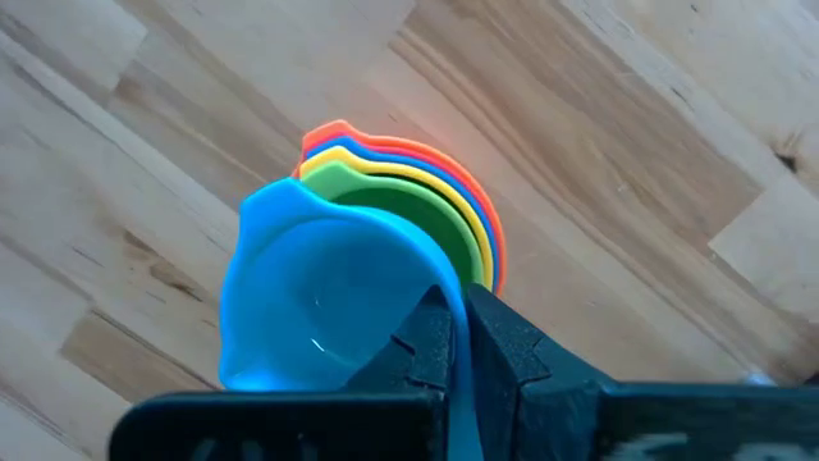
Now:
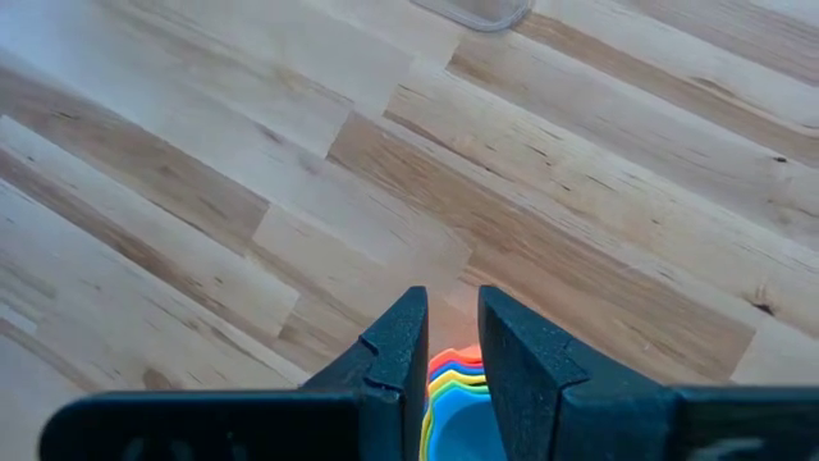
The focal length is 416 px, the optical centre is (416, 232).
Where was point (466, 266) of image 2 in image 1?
[402, 29]
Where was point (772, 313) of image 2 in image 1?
[795, 169]
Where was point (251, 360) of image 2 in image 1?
[79, 120]
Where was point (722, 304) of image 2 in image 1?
[737, 147]
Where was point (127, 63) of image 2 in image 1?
out of view
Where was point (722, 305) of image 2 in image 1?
[736, 149]
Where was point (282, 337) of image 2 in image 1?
[123, 93]
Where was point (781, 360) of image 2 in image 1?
[778, 231]
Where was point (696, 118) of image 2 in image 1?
out of view
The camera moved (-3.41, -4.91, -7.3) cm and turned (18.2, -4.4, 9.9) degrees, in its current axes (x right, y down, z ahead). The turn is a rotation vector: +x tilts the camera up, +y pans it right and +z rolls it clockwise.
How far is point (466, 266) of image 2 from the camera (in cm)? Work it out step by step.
In image 1: (402, 29)
Lens distortion: small
With the camera's turn undone = (402, 29) rotated by (-18.2, 4.4, -9.9) degrees = (413, 177)
Shift in y = 177 - 266 = -89 px
Pixels from centre = 177 - 232 = -55 px
Depth = (focal length * move down - pixels from centre * move ahead) / shift = (416 * (-4.91) - (-55) * (-7.3)) / (-89) = (-2042.56 - 401.5) / (-89) = -2444.06 / (-89) = 27.5 cm
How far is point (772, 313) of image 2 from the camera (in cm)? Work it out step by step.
In image 1: (795, 169)
Lens distortion: small
With the camera's turn undone = (795, 169) rotated by (-18.2, 4.4, -9.9) degrees = (842, 231)
Shift in y = 231 - 313 = -82 px
Pixels from centre = 231 - 232 = -1 px
Depth = (focal length * move down - pixels from centre * move ahead) / shift = (416 * (-4.91) - (-1) * (-7.3)) / (-82) = (-2042.56 - 7.3) / (-82) = -2049.86 / (-82) = 25.0 cm
